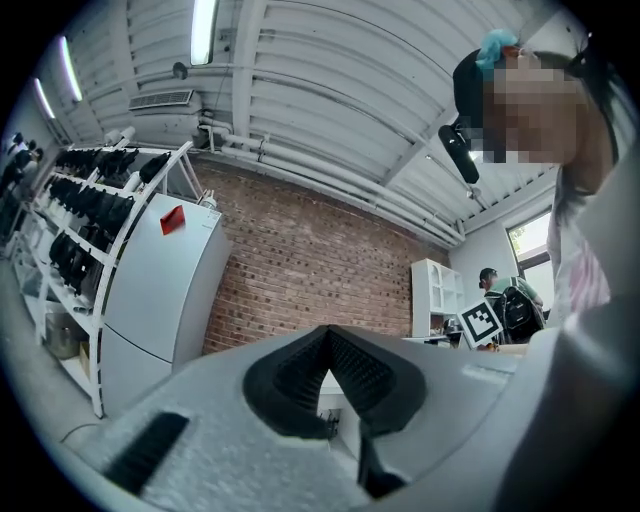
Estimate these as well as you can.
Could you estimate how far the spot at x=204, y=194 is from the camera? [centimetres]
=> 125.9 centimetres
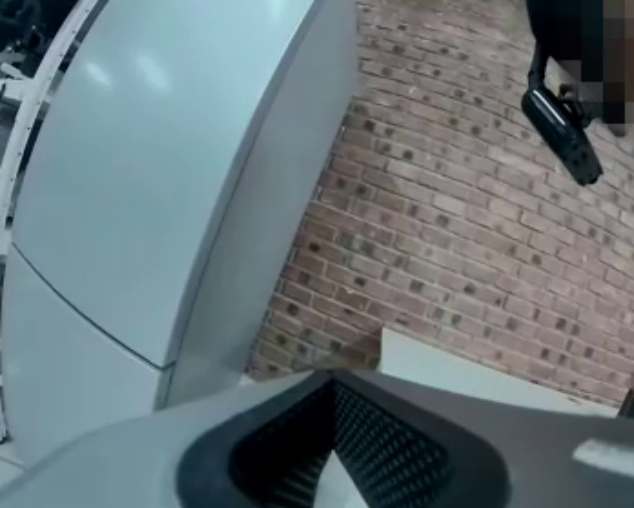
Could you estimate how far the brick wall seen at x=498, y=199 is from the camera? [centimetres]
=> 82.5 centimetres
